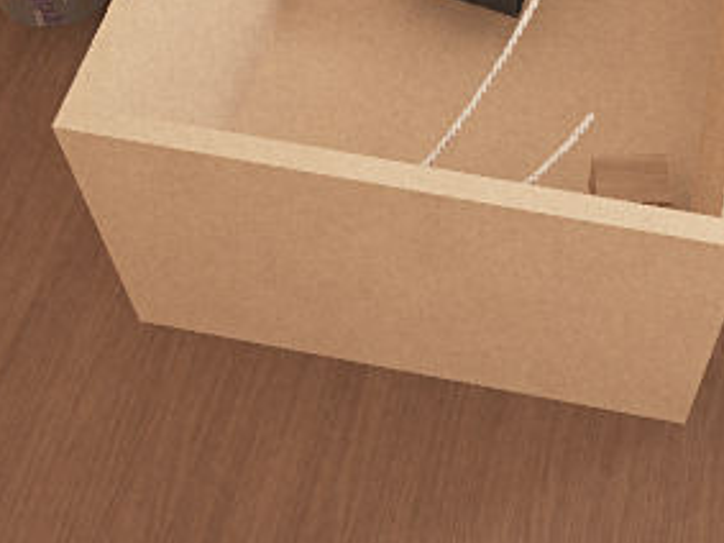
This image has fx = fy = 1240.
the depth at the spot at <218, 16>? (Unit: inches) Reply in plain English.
The distance from the camera to the spot at <218, 16> is 27.2 inches.
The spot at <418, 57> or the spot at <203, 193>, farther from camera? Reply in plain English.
Given the spot at <418, 57> and the spot at <203, 193>, the farther one from the lens is the spot at <418, 57>.
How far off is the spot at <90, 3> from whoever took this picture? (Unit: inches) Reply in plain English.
In this image, the depth of the spot at <90, 3> is roughly 31.5 inches.
